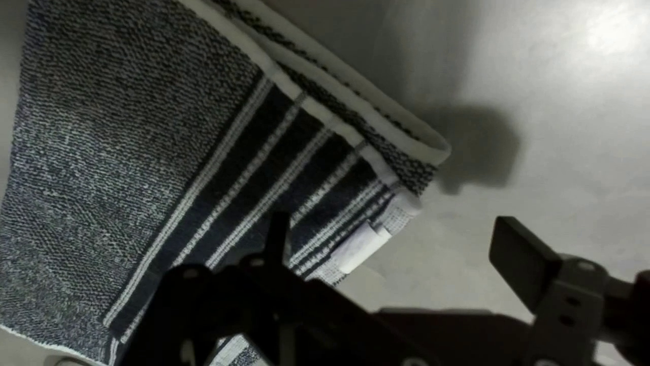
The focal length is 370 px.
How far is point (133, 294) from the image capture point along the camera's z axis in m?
0.31

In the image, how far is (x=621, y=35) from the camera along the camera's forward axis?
0.503ft

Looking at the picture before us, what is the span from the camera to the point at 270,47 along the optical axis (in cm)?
18.3

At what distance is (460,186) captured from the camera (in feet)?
0.67

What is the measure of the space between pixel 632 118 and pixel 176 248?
274mm

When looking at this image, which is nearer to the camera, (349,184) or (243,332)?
(243,332)

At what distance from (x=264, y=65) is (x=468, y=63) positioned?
0.10 metres

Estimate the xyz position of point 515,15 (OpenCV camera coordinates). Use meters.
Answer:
(0.081, -0.072, 0.159)

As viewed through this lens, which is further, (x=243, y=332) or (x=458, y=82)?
(x=458, y=82)

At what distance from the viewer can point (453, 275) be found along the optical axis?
23.7 centimetres

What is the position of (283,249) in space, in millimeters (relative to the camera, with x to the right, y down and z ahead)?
(-14, 22, 128)

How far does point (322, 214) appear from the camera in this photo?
21.5cm

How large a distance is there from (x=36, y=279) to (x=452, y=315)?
38.9 centimetres

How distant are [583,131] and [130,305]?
34.0cm

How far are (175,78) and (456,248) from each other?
0.19 m

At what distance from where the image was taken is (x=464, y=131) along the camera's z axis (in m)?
0.19

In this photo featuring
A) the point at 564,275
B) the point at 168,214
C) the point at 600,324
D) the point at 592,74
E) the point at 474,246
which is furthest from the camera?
the point at 168,214

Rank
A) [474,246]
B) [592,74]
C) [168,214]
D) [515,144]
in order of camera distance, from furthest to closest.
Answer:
[168,214] → [474,246] → [515,144] → [592,74]

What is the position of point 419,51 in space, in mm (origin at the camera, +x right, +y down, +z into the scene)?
(45, -63, 175)

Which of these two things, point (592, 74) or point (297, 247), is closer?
point (592, 74)

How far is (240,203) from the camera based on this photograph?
229 millimetres

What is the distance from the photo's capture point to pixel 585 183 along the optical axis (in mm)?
187

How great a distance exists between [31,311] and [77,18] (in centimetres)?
32.2
